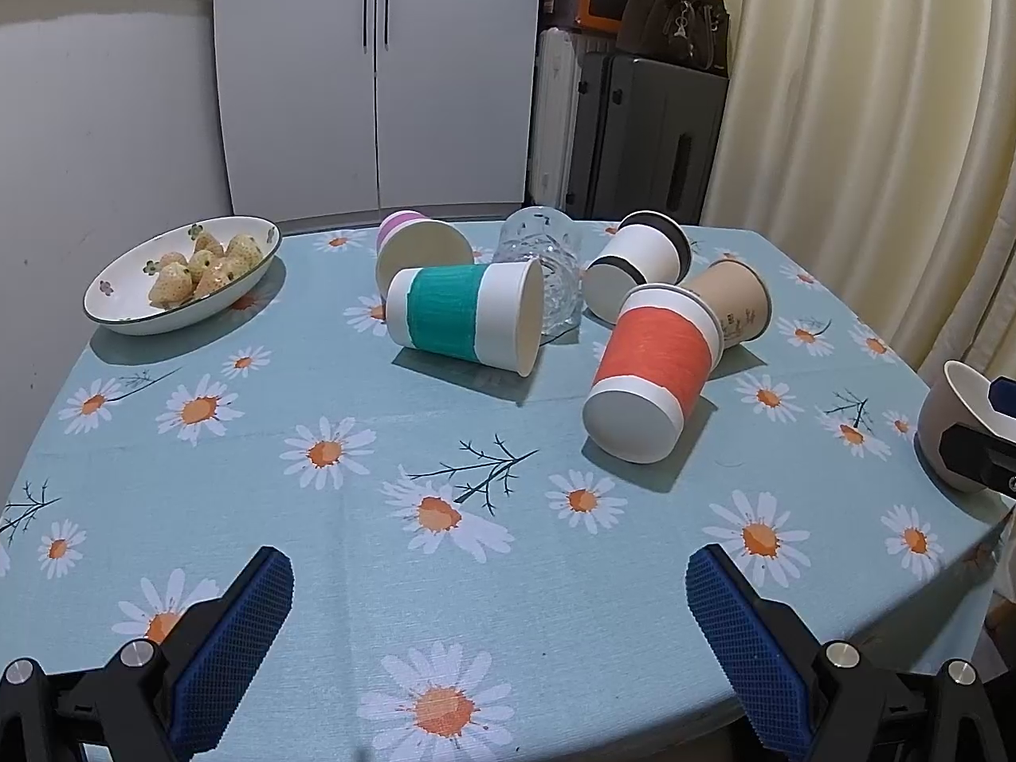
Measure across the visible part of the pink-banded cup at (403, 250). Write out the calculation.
Actual span ≈ 6.2 cm
Opposite edges: (376, 262), (454, 228)
Apparent span = √((454 − 376)² + (262 − 228)²) = 85 px
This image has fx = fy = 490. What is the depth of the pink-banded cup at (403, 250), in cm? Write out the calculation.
Depth = focal length × actual span / apparent span = 490 × 6.2 / 85 = 35.7 cm
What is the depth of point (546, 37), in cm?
121.0
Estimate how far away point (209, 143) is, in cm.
117.2
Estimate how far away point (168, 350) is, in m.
0.332
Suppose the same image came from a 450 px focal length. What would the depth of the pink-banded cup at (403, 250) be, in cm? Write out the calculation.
Depth = focal length × actual span / apparent span = 450 × 6.2 / 85 = 32.8 cm
